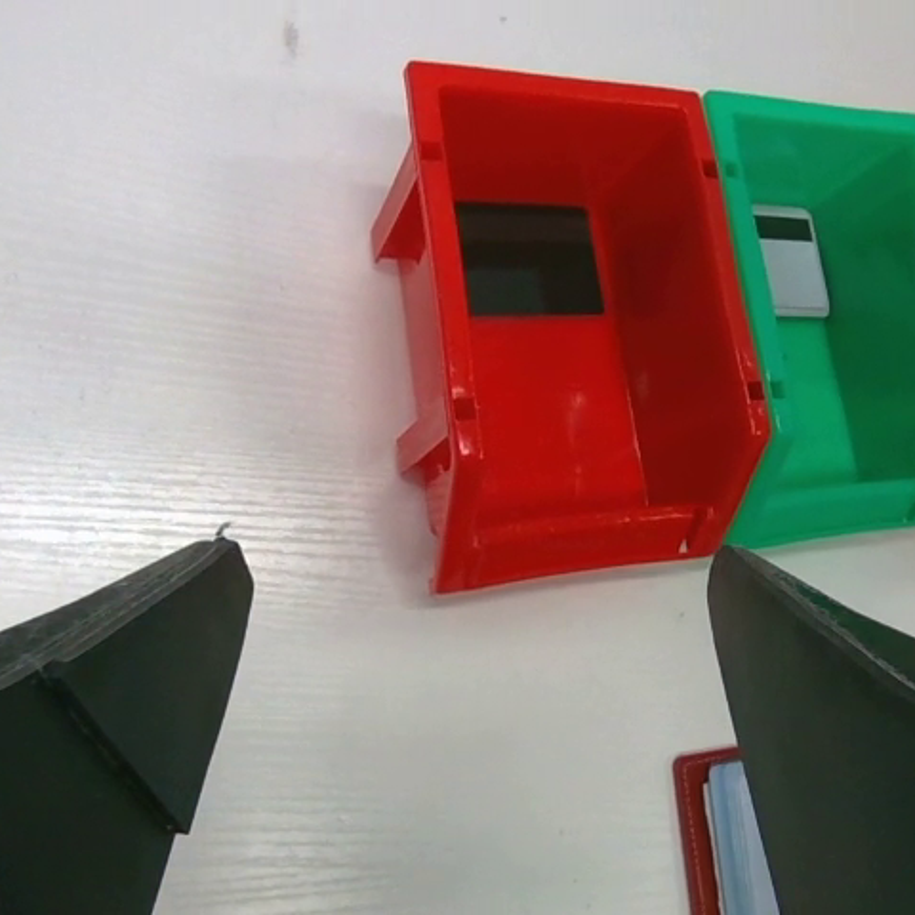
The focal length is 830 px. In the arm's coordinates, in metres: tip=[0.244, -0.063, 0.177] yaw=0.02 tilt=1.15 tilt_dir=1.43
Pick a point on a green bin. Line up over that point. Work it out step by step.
Green bin: at (879, 372)
Going straight down, the gripper lands at: (336, 610)
Error right in the picture ≈ 0.245 m
Error up in the picture ≈ 0.117 m
Picture right, in the arm's axes = (cos(yaw), sin(yaw)) = (cos(0.02), sin(0.02)) = (1.000, 0.020)
Picture up, in the arm's axes = (-sin(yaw), cos(yaw)) = (-0.020, 1.000)
Move = error right × picture right + error up × picture up = 0.245 × (1.000, 0.020) + 0.117 × (-0.020, 1.000) = (0.243, 0.122) m
Goal = tip + move = (0.244, -0.063) + (0.243, 0.122) = (0.487, 0.059) m
Distance to move = √(0.243² + 0.122²) = 0.272 m
Lined up before moving (within 0.02 m)? 0.272 ≥ 0.02, so no
